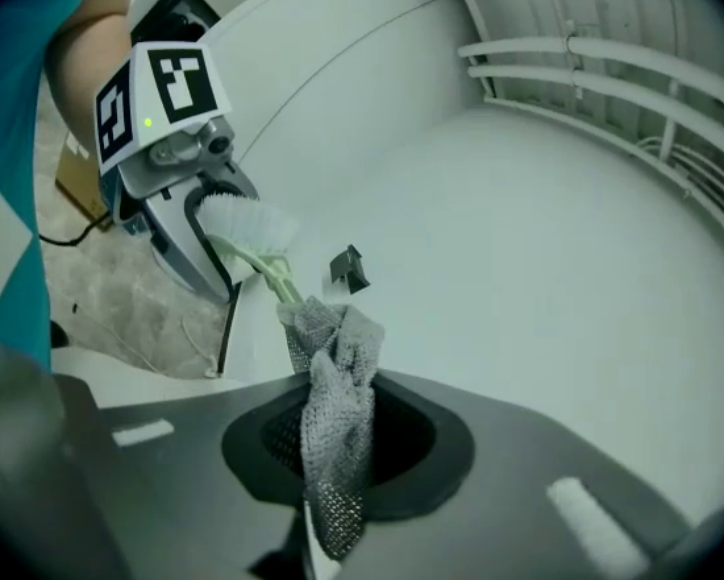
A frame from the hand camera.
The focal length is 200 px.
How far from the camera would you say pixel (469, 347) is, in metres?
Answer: 0.523 metres
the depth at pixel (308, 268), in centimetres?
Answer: 107.2 centimetres
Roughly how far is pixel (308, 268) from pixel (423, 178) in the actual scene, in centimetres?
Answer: 81.8 centimetres
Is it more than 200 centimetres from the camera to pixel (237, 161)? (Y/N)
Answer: N
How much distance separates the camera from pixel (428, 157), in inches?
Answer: 41.5 inches
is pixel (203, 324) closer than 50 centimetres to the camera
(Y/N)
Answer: N
